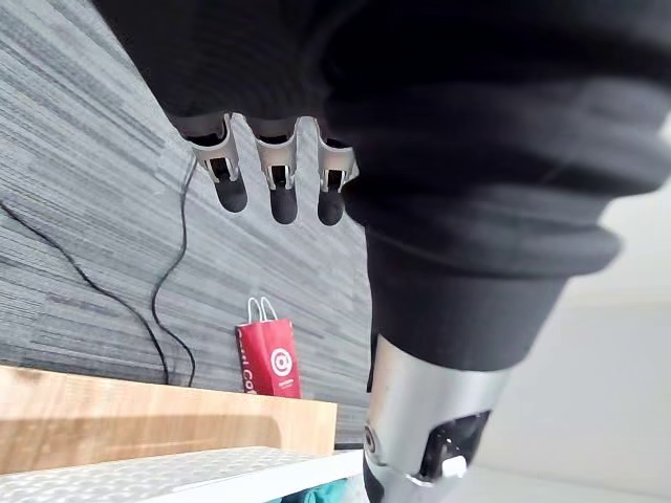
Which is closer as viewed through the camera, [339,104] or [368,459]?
[339,104]

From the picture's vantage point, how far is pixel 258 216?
3.001 ft

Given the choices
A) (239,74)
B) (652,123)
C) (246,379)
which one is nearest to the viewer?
(652,123)

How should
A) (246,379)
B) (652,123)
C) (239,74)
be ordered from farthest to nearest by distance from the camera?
(246,379)
(239,74)
(652,123)

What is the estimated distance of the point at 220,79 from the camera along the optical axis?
77 millimetres

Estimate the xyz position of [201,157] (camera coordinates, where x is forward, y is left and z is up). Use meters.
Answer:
(0.143, 0.064, 0.047)

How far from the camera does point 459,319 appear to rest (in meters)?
0.061

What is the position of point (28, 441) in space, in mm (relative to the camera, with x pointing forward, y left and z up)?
(163, 165, -94)

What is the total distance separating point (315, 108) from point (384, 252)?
0.134 ft

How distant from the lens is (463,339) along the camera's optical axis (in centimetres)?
6.4

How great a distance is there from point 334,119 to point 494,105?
30 millimetres

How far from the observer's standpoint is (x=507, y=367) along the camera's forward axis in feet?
0.233

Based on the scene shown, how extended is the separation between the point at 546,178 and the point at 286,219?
15.7cm

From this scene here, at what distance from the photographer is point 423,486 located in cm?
8.1

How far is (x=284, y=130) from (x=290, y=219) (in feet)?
0.239

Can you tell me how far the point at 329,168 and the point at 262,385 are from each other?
789mm

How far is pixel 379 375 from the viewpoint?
0.080 meters

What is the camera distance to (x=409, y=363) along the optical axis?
7.1cm

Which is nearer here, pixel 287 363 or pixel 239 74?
pixel 239 74

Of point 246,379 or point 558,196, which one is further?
point 246,379

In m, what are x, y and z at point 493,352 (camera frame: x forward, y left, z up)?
(0.066, -0.031, -0.019)

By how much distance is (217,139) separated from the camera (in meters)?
0.129

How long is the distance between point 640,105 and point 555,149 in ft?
0.043
